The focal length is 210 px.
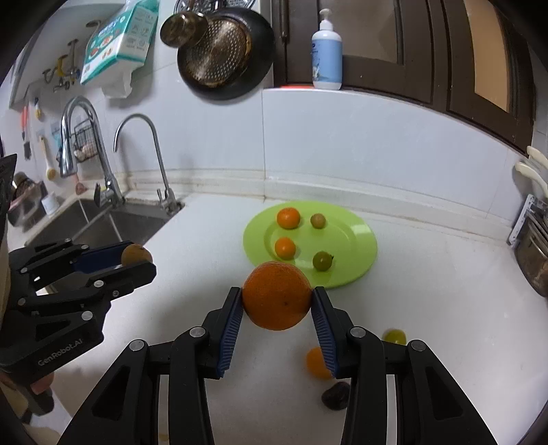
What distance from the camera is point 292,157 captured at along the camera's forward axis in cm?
42.4

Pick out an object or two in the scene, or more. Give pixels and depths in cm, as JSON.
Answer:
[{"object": "orange", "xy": [277, 294], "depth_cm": 10.6}, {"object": "yellow-green fruit", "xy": [394, 336], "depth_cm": 18.8}]

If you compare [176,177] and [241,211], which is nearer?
[241,211]

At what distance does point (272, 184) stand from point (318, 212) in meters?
0.127

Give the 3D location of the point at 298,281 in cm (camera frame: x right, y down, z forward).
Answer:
(1.2, 2.5, 11.2)

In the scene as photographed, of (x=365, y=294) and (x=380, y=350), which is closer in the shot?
(x=380, y=350)

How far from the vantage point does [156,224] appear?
17.02 inches

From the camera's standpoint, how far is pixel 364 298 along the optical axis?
10.16 inches

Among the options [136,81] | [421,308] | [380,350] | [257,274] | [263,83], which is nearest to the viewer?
[380,350]

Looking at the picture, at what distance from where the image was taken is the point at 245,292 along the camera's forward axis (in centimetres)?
11.2

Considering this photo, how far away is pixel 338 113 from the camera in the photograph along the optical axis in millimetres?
341

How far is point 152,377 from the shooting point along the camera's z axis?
58 mm

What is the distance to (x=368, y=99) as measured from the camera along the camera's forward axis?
0.305 m

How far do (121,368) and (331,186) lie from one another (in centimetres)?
44.7

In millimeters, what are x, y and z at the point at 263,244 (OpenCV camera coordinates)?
(-20, 14, 336)

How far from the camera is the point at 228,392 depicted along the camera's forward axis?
16.7 centimetres

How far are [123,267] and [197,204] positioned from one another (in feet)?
1.269

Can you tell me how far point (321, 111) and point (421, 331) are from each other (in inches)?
15.85
